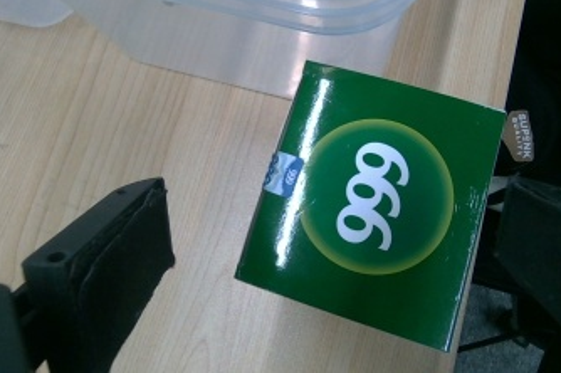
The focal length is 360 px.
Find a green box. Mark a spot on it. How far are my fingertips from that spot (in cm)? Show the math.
Where the fingertips would meet: at (328, 192), depth ≈ 11.2 cm
Green box: at (361, 244), depth ≈ 12.3 cm
Forward = object depth - fingertip depth = 12.3 - 11.2 = 1.1 cm
Right of the fingertips ≈ 1.2 cm
Down from the fingertips ≈ 1.8 cm
Total distance = √(forward² + right² + down²) = √(1.1² + 1.2² + 1.8²) = 2.4 cm
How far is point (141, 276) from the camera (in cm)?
8.0
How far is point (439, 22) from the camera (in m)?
0.218
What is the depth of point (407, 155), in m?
0.127
